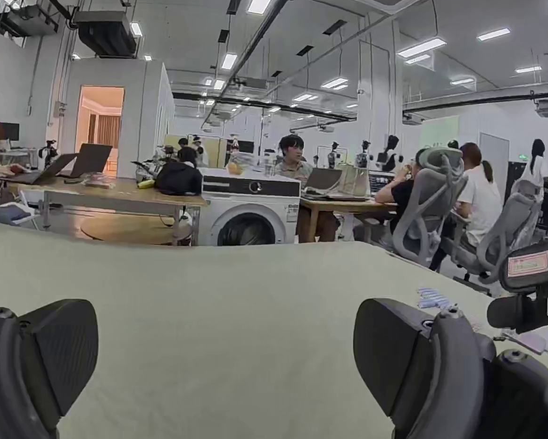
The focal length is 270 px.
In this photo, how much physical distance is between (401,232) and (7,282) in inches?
74.77

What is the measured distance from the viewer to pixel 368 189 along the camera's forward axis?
179.7 cm

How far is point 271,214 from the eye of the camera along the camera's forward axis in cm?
157.8

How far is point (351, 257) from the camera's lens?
121.1cm

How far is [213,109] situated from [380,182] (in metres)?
7.19

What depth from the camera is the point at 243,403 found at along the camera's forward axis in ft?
1.28

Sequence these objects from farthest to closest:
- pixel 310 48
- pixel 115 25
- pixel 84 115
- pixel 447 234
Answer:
pixel 310 48, pixel 84 115, pixel 115 25, pixel 447 234

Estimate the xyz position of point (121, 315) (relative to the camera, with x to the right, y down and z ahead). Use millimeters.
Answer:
(-342, 240, 541)

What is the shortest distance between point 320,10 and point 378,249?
7.35 meters

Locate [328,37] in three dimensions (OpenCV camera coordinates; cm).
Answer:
(205.4, -580.3, 739.6)

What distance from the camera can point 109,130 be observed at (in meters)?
5.29

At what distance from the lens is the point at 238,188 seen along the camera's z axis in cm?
147.0

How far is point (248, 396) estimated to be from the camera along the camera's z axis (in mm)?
406

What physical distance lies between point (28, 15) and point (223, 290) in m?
5.92

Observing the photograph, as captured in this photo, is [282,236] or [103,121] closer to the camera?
[282,236]

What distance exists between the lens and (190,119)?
7.86 metres

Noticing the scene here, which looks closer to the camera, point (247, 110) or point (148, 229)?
point (148, 229)

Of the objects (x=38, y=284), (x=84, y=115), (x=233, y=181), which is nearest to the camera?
(x=38, y=284)

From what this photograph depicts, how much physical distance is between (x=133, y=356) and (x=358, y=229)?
1784 millimetres

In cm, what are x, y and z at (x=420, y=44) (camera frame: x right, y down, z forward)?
(304.0, -314.6, 401.9)

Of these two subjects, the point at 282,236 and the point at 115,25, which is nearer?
the point at 282,236

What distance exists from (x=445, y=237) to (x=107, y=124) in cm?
668.7

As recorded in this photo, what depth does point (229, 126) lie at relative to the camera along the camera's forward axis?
8277 millimetres
